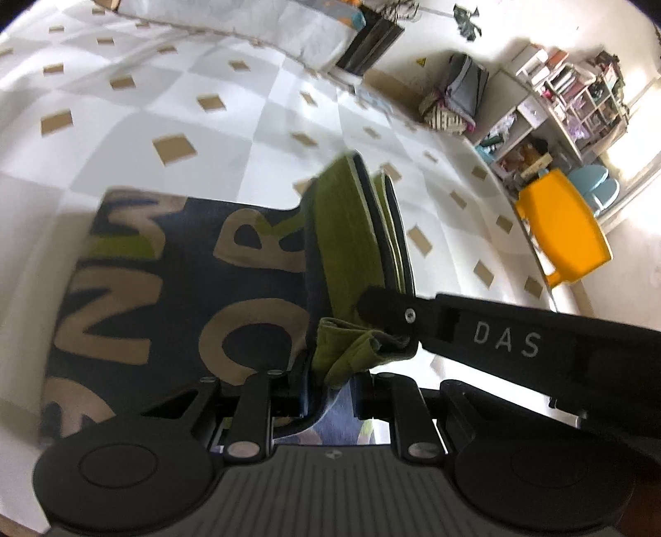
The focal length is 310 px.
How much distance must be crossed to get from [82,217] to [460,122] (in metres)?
1.969

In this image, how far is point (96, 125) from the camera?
9.24 inches

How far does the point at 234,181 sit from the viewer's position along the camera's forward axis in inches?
11.83

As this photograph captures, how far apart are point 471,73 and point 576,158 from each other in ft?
3.324

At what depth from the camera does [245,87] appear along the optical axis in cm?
46.7

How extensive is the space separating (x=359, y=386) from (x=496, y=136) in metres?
2.148

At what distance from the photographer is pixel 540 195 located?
644 mm

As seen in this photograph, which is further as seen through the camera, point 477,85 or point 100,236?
point 477,85

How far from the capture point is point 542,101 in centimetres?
127.1

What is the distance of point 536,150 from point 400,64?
1341 millimetres

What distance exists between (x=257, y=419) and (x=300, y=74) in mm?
777

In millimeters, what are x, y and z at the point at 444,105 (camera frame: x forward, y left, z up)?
(1511, -661, 1075)

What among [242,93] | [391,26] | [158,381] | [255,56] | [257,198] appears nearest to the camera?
[158,381]

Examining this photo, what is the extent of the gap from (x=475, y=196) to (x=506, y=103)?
144.5 cm

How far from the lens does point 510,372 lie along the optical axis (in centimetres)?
6.4

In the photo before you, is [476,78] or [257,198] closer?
[257,198]

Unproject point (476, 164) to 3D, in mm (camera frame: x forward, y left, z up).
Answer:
(776, -417, 355)

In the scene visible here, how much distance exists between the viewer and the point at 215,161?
30.0cm

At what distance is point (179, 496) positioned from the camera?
0.140 feet

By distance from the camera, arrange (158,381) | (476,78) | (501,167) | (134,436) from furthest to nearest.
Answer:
(501,167) → (476,78) → (158,381) → (134,436)

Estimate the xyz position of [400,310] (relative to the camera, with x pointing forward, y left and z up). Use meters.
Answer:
(0.111, -0.025, -0.009)

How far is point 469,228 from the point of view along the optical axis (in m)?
0.568

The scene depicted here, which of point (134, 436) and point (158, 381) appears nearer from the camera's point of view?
point (134, 436)
